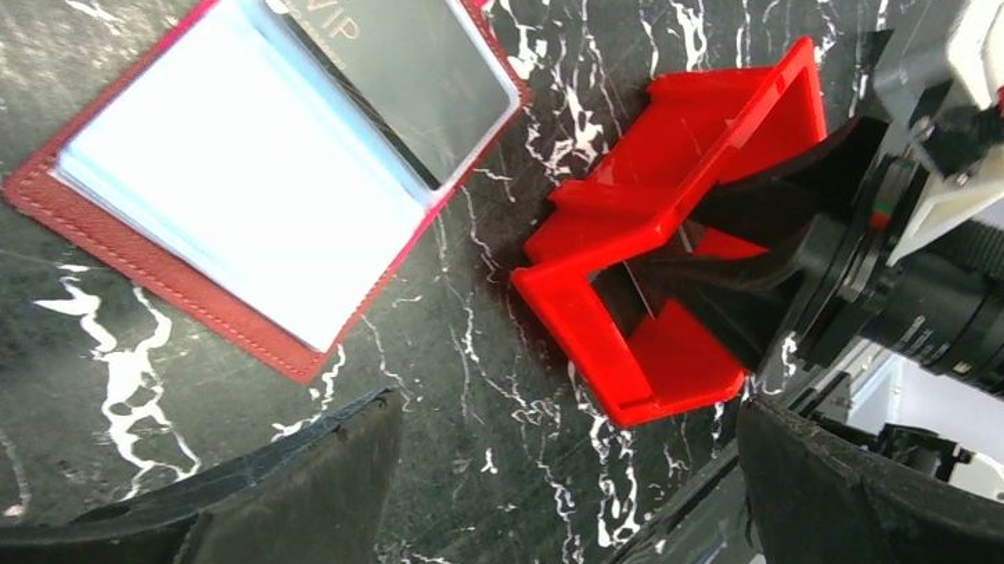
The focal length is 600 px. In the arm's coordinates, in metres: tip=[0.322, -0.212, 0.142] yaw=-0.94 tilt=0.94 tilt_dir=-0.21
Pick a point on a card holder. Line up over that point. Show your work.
Card holder: pixel (46, 200)
Where the gripper would land: (346, 308)
Offset right in the picture: about -0.080 m
Offset up in the picture: about 0.046 m
Picture right, in the arm's axes = (cos(yaw), sin(yaw)) = (cos(-0.94), sin(-0.94)) = (0.590, -0.808)
Picture up, in the arm's axes = (-sin(yaw), cos(yaw)) = (0.808, 0.590)
Move = offset right * picture right + offset up * picture up = -0.080 * (0.590, -0.808) + 0.046 * (0.808, 0.590) = (-0.010, 0.092) m
Target = tip + move = (0.322, -0.212) + (-0.010, 0.092) = (0.312, -0.120) m
Distance to move = sqrt((-0.010)^2 + 0.092^2) = 0.093 m
Lined up to begin with (within 0.02 m)? 0.093 >= 0.02, so no
